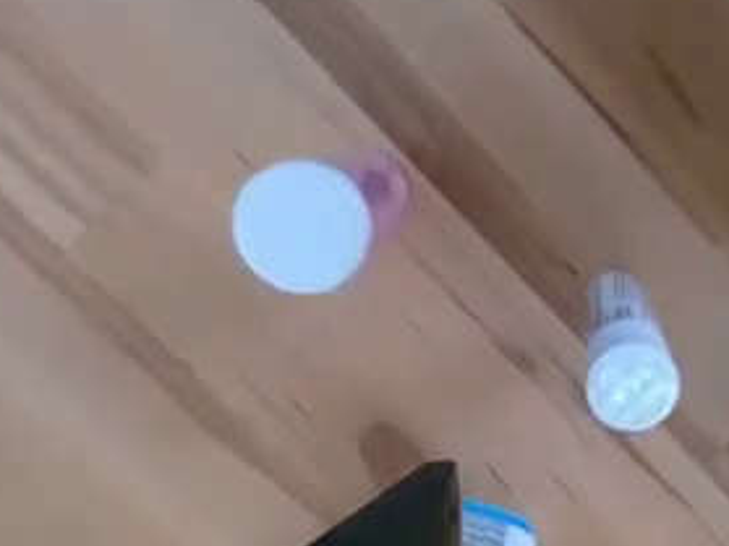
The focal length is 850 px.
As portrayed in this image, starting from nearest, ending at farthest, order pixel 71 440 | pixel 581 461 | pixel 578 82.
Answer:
1. pixel 578 82
2. pixel 581 461
3. pixel 71 440

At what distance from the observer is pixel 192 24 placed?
0.771 ft

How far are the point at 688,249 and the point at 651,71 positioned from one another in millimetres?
48

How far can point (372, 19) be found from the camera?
0.737ft

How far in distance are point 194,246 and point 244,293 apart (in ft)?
0.059

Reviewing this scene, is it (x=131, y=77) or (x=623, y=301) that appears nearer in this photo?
(x=623, y=301)

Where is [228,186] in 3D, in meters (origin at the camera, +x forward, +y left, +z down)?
(0.242, 0.034, -0.022)

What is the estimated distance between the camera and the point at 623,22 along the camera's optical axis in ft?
0.691

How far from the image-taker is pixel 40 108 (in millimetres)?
249

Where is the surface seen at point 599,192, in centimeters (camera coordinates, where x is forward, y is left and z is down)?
(22.0, -6.2, -2.2)

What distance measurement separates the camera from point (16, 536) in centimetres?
28.0

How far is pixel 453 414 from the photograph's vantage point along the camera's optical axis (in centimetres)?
24.2

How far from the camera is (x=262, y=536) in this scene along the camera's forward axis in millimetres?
263

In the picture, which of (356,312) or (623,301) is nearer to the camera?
(623,301)

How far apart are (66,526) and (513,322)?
15.0 centimetres

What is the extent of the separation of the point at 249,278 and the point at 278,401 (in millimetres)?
36

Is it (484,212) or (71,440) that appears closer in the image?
(484,212)

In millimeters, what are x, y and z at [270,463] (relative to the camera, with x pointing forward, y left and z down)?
(258, 27, 56)

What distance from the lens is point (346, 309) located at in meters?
0.242

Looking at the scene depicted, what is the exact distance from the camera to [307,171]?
0.174 metres

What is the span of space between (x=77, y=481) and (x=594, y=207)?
6.81 inches

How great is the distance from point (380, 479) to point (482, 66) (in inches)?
4.75

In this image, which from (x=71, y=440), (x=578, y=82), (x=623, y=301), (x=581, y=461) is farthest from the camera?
(x=71, y=440)
